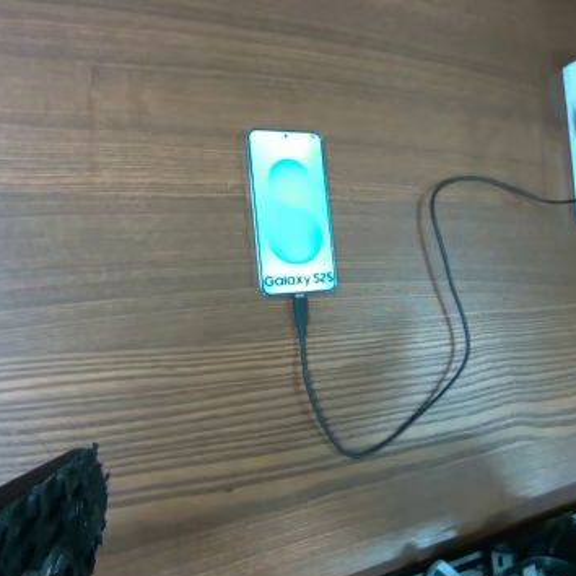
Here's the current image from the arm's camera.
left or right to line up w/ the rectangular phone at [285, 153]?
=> left
